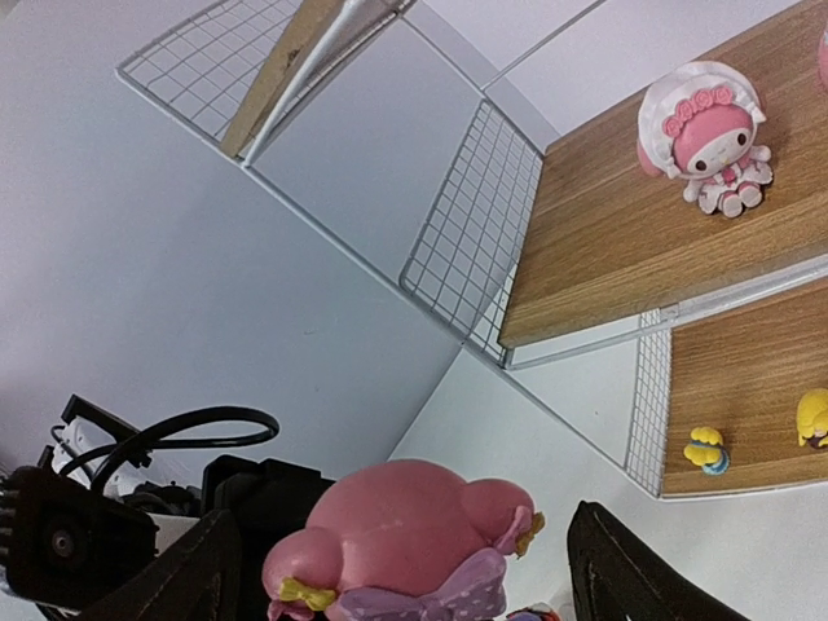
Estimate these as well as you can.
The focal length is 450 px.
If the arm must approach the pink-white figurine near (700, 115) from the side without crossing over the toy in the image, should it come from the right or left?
right
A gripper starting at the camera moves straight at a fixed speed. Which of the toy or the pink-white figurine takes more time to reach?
the pink-white figurine
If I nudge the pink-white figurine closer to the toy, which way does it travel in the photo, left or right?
left
